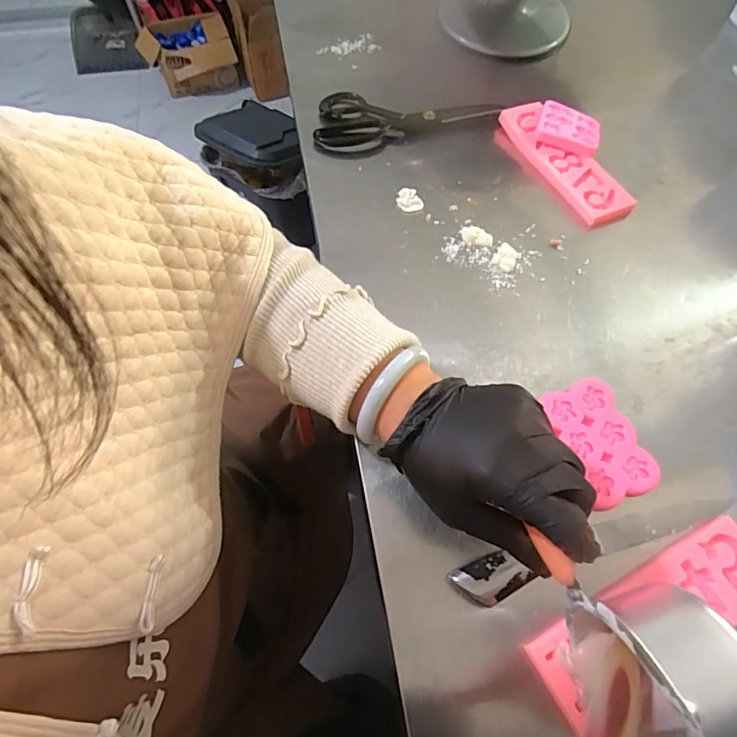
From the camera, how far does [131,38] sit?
1661 mm

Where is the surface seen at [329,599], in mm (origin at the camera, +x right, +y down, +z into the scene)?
(-53, 311, 623)

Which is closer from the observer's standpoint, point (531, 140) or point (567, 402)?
point (567, 402)

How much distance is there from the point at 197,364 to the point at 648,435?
359mm

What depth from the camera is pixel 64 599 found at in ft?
0.79

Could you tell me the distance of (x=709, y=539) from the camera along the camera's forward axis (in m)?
0.33

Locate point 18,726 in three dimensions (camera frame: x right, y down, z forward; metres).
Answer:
(-0.152, 0.156, 0.201)

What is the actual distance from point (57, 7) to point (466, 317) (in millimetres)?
2215

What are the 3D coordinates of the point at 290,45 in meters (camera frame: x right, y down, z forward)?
(-0.101, -0.421, 0.604)

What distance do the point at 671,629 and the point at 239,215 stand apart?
362mm

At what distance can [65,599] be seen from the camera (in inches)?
9.52

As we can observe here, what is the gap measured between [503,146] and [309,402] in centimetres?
38.9

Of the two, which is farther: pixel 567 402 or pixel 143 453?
pixel 567 402

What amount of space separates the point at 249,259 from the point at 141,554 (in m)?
0.21

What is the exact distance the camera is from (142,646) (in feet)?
0.94

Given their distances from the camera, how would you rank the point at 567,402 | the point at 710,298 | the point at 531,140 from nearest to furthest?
the point at 567,402
the point at 710,298
the point at 531,140

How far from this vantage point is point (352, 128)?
0.52 meters

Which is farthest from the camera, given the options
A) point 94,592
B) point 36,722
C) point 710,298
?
point 710,298

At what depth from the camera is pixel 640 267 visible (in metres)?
0.44

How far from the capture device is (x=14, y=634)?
0.22 metres

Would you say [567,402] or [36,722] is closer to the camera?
[36,722]

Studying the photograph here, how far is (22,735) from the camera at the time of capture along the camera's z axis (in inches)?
7.92

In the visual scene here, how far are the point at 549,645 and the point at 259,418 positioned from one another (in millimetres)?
422
